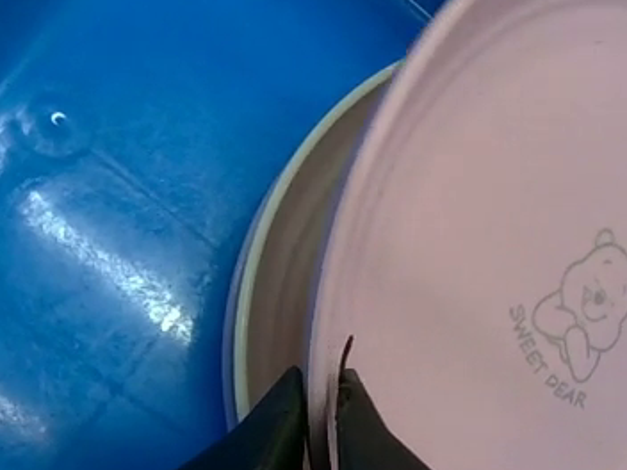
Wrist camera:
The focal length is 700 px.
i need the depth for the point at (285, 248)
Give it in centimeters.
The point at (285, 248) sits about 21 cm away.
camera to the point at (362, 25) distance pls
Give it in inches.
10 in or so.
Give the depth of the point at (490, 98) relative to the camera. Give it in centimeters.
Around 16 cm.
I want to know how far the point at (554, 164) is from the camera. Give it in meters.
About 0.16 m from the camera.
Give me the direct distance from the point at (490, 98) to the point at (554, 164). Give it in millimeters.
Close to 24 mm.
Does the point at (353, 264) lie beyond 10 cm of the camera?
Yep.
